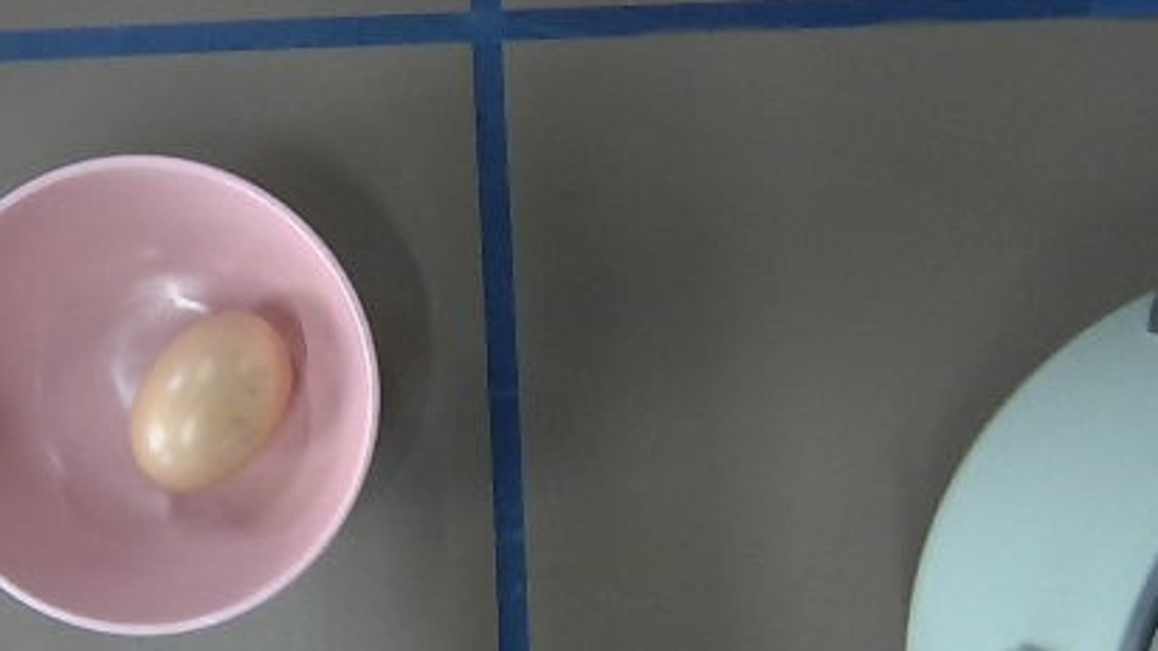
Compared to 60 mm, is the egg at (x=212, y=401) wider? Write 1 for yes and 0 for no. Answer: 0
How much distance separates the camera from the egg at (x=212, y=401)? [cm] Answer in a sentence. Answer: The egg at (x=212, y=401) sits 38.9 cm from the camera.
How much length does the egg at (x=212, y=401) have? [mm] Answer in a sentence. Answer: Lengthwise, the egg at (x=212, y=401) comes in at around 58 mm.
